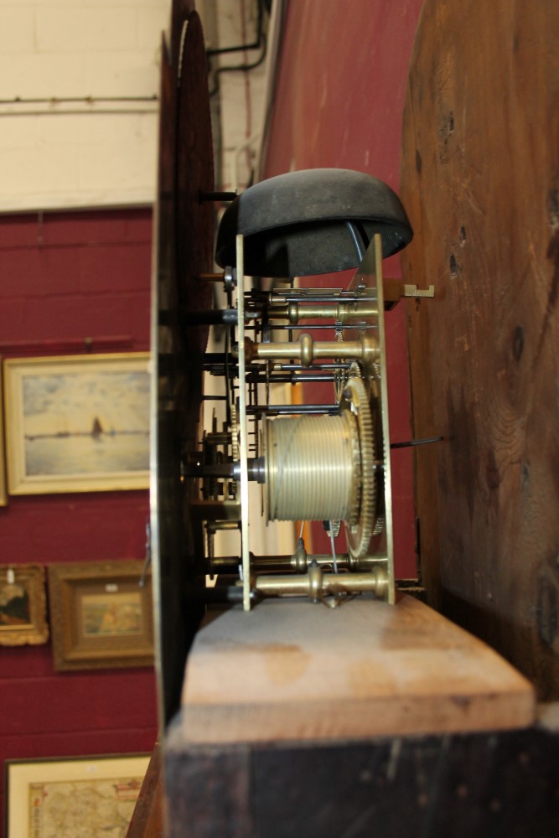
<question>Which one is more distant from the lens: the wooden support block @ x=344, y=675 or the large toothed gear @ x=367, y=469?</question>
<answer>large toothed gear</answer>
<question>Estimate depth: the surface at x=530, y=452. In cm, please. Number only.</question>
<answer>41.7</answer>
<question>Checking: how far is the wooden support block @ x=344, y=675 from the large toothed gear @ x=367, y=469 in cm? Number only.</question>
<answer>10.7</answer>
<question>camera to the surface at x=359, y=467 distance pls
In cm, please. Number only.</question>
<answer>43.0</answer>
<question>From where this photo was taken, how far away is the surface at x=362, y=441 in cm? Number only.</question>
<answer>43.1</answer>
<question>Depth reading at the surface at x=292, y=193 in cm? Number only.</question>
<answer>46.5</answer>
